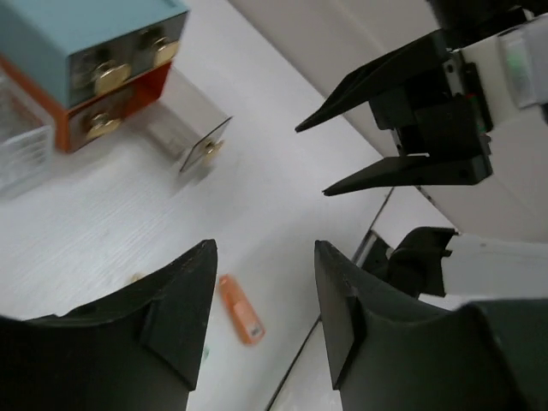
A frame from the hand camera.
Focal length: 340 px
- If the image were spun half a turn in its own plane, would the bottle at 250,329 lie to the right or left of the gold handle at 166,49?
- left
- If you traced a finger across the picture starting from its left side, would it hit the gold handle after the bottle at 250,329?
- no
- Pulling a blind down over this picture from the top, which disappears first: the gold handle or the bottle at 250,329?
- the gold handle
